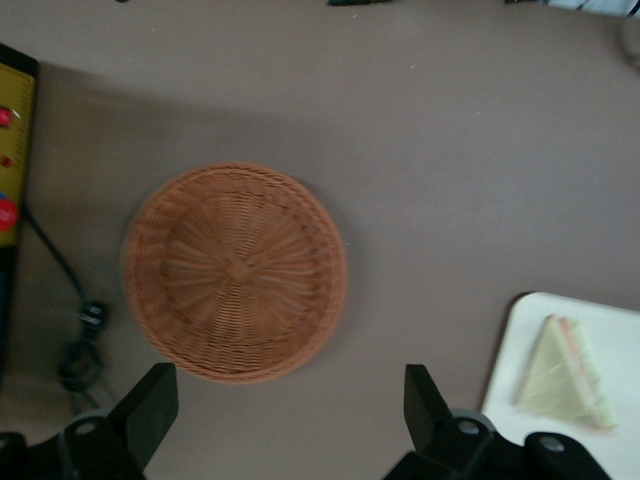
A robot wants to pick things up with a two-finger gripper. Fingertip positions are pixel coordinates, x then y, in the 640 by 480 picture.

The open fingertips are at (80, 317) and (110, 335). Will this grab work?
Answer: Yes

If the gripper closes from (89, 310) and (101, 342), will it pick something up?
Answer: No

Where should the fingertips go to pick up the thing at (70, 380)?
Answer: [[70, 335], [102, 349]]

